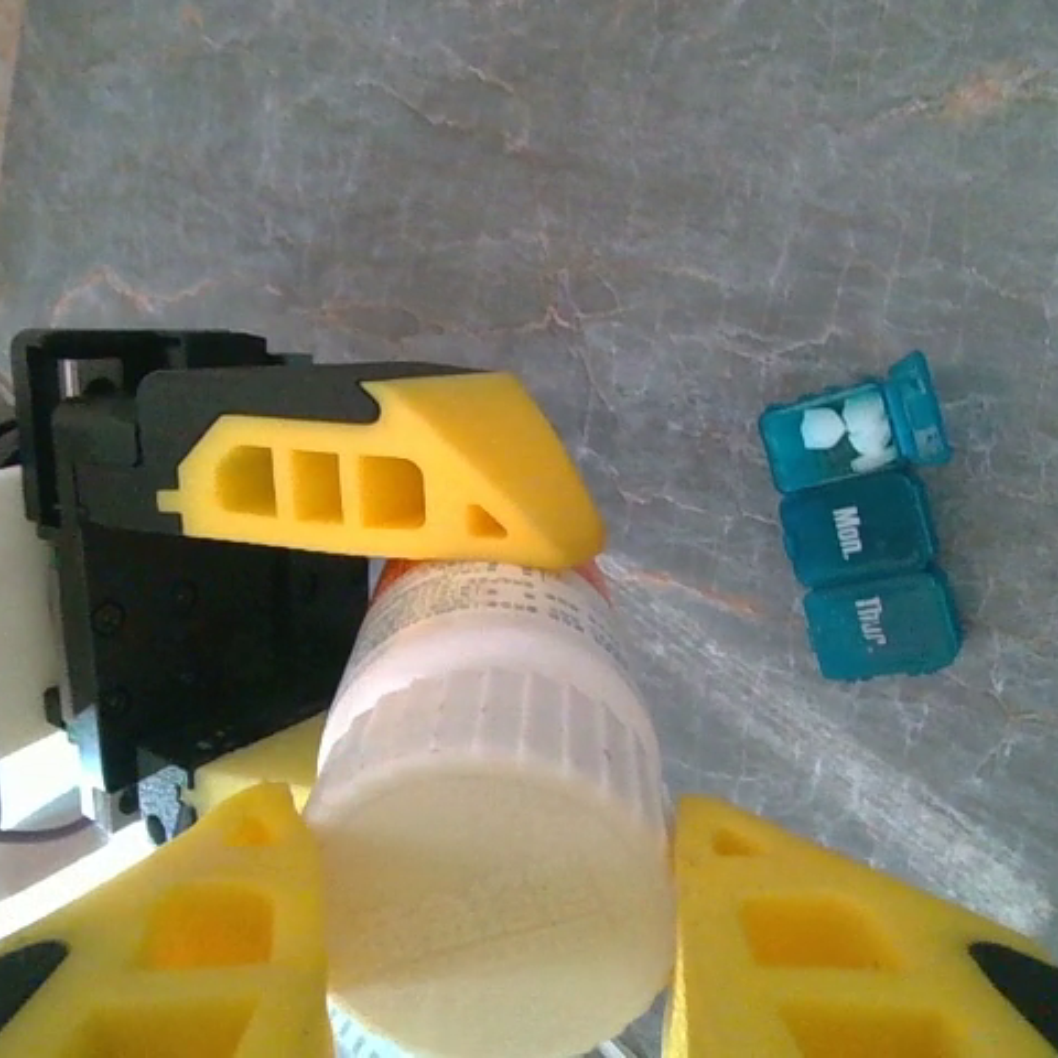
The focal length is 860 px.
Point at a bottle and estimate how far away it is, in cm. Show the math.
Pixel: (488, 805)
Edges: (309, 822), (663, 796)
Size in the image = √((663 - 309)² + (822 - 796)²) = 355 px
True size ≈ 3.5 cm
Distance from the camera = focal length · true size / size in the image = 860 · 3.5 / 355 = 8.5 cm
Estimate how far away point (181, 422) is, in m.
0.129
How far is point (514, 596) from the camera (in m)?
0.111
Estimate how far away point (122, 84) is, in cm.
47.5
